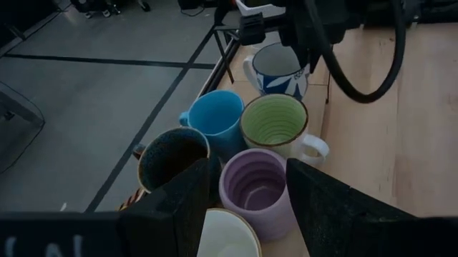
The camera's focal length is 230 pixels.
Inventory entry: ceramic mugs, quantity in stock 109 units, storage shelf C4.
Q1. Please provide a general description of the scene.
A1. A group of mugs in various colours stands close together on a light wooden surface. Dark gripper parts are visible along the lower edge, and other dark equipment with a cable extends in from the top. A grey floor with dark lines can be seen on the left.

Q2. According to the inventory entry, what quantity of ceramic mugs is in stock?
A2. The quantity of ceramic mugs in stock is 109 units.

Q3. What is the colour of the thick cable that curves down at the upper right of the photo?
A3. Black

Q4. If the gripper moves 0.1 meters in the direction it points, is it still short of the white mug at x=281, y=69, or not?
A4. Yes.

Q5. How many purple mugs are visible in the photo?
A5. One

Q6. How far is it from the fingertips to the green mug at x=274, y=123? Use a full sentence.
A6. Measured from the fingertips, the green mug at x=274, y=123 is 0.230 meters away.

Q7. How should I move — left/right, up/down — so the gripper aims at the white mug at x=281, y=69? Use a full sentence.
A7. In the wrist camera view, aligning the jaws with the white mug at x=281, y=69 takes a move of 0.066 meters to the right and 0.023 meters up.

